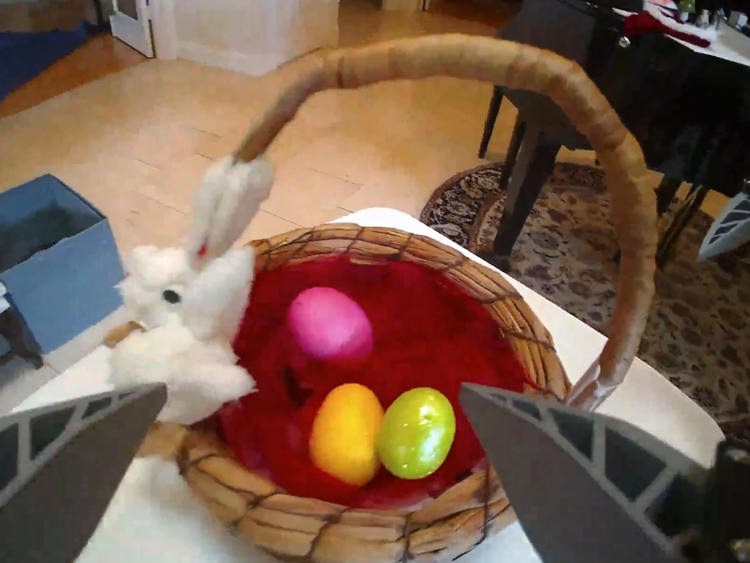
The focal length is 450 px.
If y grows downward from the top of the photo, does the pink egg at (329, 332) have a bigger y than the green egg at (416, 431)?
no

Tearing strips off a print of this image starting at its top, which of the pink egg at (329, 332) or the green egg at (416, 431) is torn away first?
the pink egg

